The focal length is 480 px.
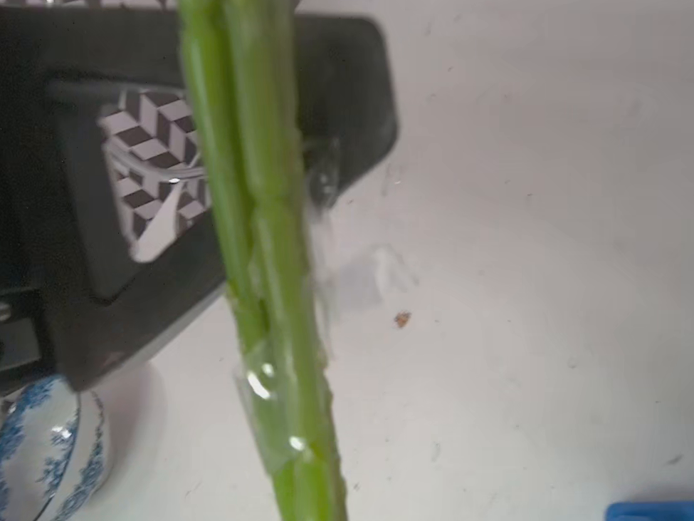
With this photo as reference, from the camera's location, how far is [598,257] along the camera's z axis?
0.247 meters

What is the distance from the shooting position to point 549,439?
0.723ft

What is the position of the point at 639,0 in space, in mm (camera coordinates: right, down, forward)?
(160, -135, 304)

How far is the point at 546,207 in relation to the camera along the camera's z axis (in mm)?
270

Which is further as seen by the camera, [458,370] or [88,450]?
[88,450]

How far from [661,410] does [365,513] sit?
135mm

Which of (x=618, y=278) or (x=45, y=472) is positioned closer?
(x=618, y=278)

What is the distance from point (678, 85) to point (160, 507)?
39.0cm

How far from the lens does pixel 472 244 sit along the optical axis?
0.913 feet

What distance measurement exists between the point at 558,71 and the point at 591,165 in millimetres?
67

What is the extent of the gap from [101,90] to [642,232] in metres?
0.241

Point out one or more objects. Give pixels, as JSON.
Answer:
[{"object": "clear strip", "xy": [271, 417]}, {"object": "stems", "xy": [252, 189]}]

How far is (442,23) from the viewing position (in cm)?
37.1

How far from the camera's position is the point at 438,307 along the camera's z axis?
270 millimetres

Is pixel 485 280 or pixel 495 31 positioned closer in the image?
pixel 485 280

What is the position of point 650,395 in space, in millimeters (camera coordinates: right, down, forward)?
(121, 52, 213)

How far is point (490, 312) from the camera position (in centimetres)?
25.7

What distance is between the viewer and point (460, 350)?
0.836ft
